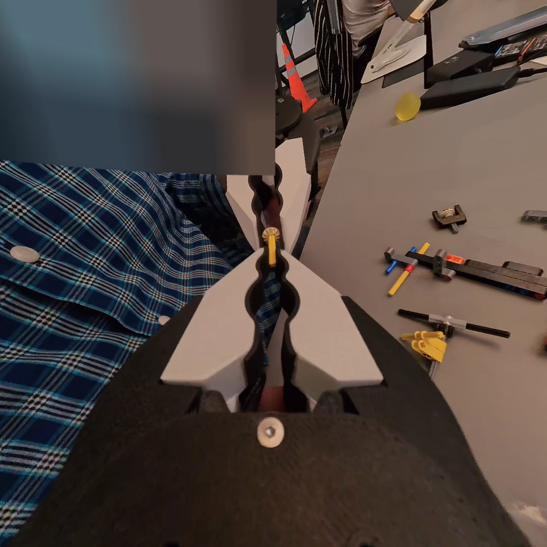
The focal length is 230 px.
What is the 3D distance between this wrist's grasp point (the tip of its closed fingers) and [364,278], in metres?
0.15

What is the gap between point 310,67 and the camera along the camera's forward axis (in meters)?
4.12

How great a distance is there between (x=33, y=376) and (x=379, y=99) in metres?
0.78

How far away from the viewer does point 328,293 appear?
96mm

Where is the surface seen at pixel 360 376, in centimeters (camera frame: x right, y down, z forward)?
(2.5, 2.9, 6.5)

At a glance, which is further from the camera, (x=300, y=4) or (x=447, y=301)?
(x=300, y=4)

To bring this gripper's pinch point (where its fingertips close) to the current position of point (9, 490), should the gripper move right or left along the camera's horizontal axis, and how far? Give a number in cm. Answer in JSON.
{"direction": "left", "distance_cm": 12.3}

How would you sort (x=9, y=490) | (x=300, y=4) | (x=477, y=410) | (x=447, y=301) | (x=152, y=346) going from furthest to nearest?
(x=300, y=4) > (x=447, y=301) > (x=477, y=410) > (x=9, y=490) > (x=152, y=346)

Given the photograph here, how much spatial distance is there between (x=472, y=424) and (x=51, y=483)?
245 millimetres

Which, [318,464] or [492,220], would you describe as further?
[492,220]

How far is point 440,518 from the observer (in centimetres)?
3.9

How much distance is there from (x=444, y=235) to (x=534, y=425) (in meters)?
0.17

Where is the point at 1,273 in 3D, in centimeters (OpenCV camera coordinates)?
(-14.6, 0.0, 12.3)

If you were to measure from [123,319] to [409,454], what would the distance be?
18.4cm

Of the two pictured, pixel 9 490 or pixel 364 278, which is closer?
pixel 9 490

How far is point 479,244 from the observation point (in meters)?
0.22

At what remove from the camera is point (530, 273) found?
18.1 cm

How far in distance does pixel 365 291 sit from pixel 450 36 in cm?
86.3

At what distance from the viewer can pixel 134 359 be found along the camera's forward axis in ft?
0.23

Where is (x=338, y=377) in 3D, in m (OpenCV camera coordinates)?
(0.018, 0.029, 0.064)

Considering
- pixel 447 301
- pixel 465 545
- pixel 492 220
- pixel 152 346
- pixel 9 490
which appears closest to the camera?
pixel 465 545

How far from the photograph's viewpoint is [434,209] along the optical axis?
0.888 feet

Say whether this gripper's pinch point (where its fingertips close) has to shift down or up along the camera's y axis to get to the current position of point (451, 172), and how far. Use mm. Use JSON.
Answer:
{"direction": "up", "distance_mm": 115}

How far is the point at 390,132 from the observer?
0.42 metres

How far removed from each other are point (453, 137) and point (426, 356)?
340 millimetres

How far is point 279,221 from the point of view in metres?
0.24

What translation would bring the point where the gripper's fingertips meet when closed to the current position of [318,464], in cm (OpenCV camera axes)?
(0.8, 5.2, -10.8)
